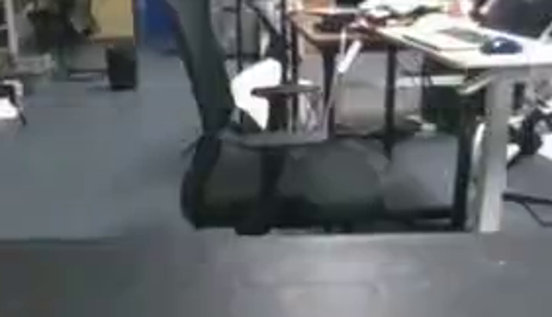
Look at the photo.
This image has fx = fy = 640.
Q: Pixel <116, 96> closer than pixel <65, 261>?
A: No.
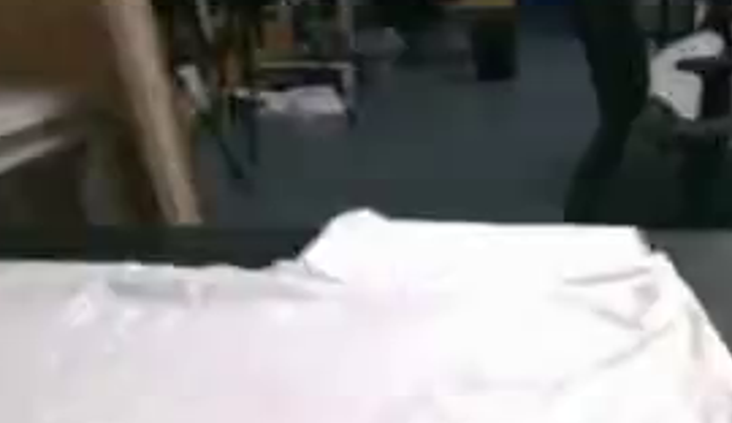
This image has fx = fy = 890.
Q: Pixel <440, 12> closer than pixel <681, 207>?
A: No.
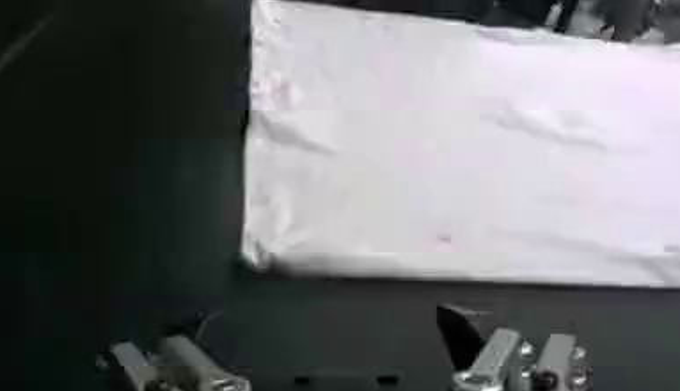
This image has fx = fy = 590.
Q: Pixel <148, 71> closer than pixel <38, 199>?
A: No.
